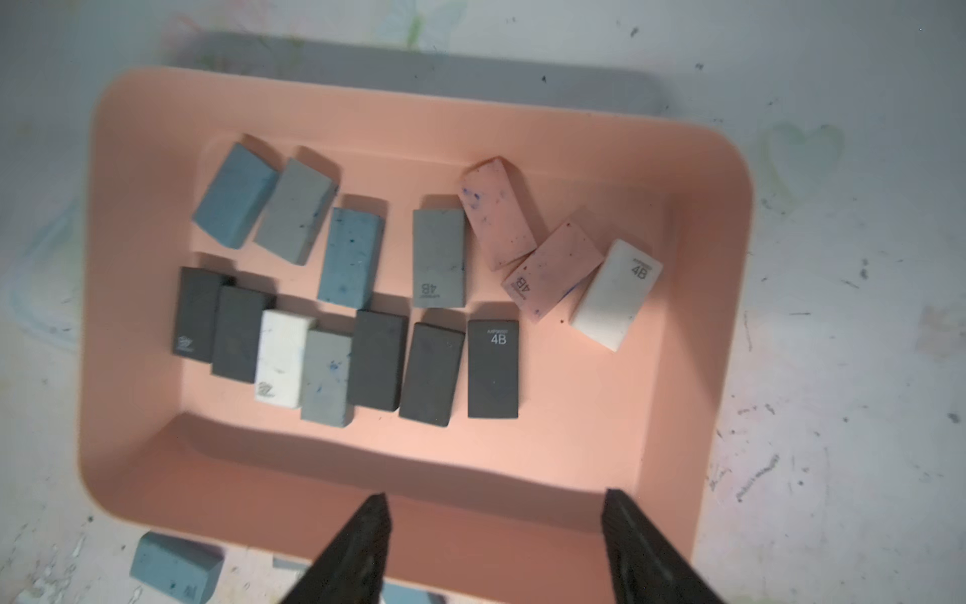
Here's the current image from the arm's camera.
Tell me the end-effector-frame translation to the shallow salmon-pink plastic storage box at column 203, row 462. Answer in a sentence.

The gripper should go 160 millimetres to the left, 67 millimetres down and 70 millimetres forward.

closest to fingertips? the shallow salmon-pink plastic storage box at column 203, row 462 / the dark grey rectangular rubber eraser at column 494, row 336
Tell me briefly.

Closer one's the dark grey rectangular rubber eraser.

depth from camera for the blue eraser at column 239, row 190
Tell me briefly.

I'd say 172 millimetres.

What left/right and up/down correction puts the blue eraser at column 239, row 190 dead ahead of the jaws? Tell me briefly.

Jog 127 millimetres to the left and 62 millimetres up.

